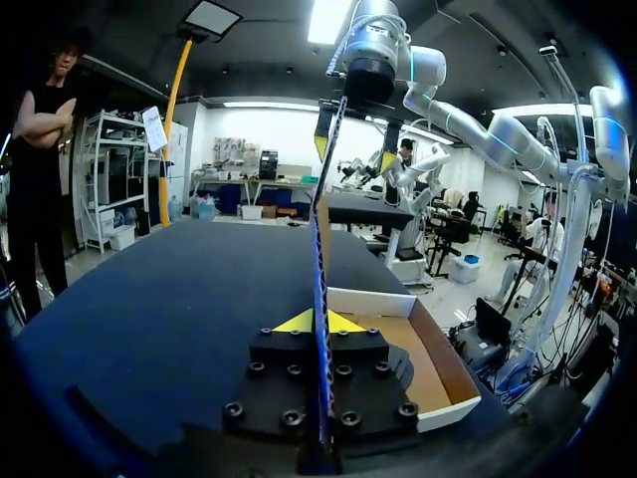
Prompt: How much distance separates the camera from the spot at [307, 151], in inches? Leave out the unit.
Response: 180.7

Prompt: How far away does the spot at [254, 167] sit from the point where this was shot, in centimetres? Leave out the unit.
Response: 456.4

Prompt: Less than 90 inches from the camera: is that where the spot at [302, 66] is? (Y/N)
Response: N

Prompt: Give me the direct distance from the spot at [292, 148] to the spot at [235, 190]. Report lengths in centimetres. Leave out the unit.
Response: 160.0

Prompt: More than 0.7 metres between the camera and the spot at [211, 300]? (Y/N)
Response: N

